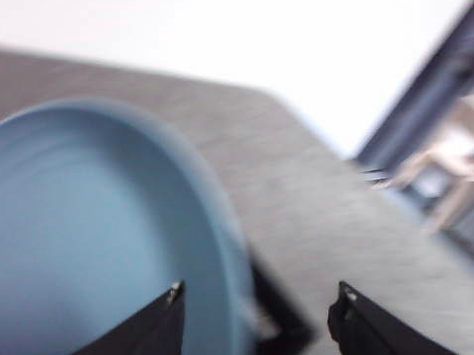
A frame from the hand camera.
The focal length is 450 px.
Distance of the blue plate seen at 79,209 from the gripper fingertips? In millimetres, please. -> 103
